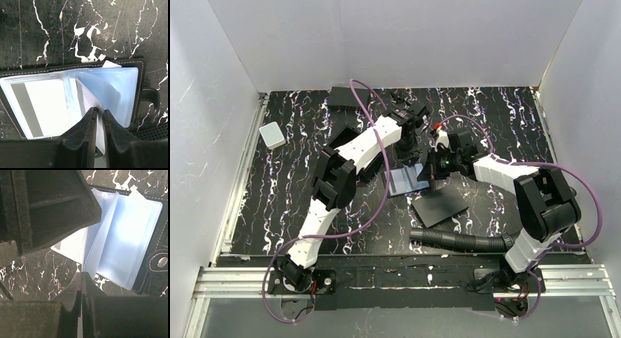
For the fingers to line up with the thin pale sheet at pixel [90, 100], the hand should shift 0.01 m to the left.
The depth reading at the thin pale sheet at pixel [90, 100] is 0.16 m.
